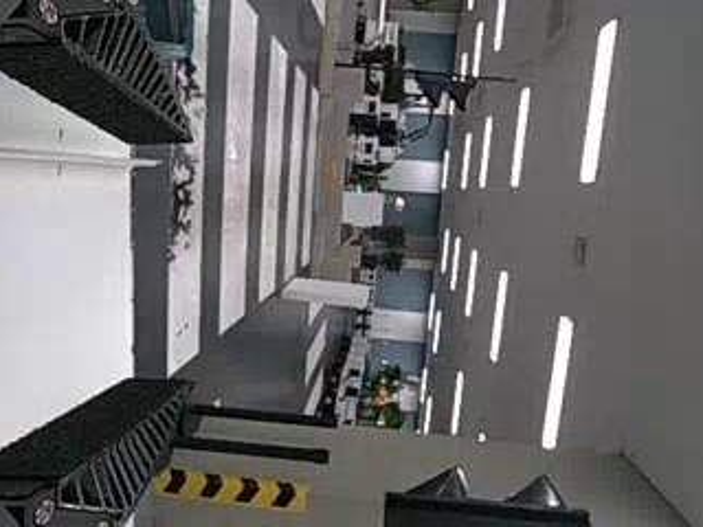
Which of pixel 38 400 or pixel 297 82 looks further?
pixel 297 82

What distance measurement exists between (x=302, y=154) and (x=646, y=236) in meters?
3.645

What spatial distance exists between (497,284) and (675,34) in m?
4.230

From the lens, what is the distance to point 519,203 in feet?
19.544

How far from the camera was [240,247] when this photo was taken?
353.2 cm

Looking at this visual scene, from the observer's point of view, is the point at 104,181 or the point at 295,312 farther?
the point at 295,312

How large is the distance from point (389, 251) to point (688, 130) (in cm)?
1114.0

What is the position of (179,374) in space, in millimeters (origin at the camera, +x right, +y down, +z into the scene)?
(-958, 618, 2658)

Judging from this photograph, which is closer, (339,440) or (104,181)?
(104,181)

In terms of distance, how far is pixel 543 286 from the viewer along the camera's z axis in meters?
4.812

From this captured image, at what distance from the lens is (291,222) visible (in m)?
5.155

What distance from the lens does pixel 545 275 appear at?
474.5 cm

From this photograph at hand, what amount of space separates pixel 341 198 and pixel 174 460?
6.027m

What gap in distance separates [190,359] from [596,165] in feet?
10.998

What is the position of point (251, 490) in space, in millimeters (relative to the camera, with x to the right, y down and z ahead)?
(-504, 1150, 2407)

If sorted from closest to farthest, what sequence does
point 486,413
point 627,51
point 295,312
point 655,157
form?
point 655,157
point 627,51
point 295,312
point 486,413

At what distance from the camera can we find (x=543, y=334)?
15.192 feet

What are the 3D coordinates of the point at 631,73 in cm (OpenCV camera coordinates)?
(198.4, -134.9, 331.3)

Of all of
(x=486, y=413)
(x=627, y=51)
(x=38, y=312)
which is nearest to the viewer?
(x=38, y=312)

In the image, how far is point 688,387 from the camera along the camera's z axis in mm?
2405

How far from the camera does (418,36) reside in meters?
13.092

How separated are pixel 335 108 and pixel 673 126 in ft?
16.469

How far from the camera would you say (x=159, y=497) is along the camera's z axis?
242.0 cm
